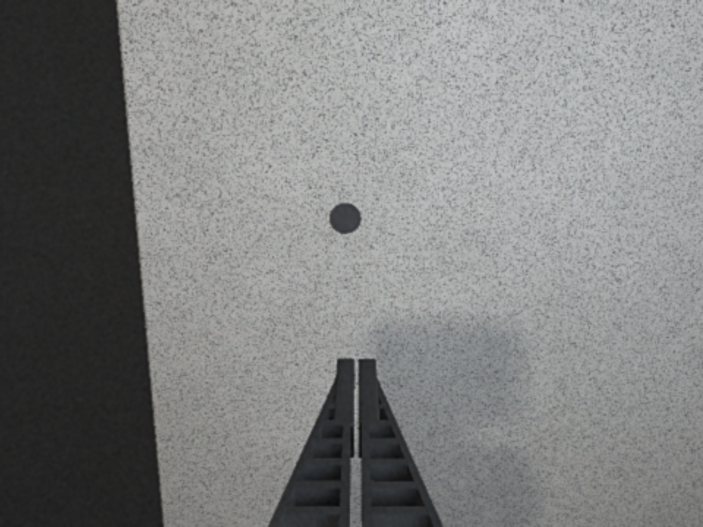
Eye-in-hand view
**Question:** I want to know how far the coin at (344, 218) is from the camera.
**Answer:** 40.8 cm.

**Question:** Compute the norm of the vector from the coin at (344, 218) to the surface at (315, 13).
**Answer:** 14.5 cm.

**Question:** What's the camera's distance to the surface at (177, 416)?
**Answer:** 48.5 cm.

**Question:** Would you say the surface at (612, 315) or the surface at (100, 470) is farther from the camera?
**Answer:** The surface at (100, 470).

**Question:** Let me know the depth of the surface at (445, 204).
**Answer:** 40.8 cm.

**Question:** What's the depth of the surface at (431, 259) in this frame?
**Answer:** 42.8 cm.

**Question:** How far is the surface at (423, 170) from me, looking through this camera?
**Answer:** 39.6 cm.

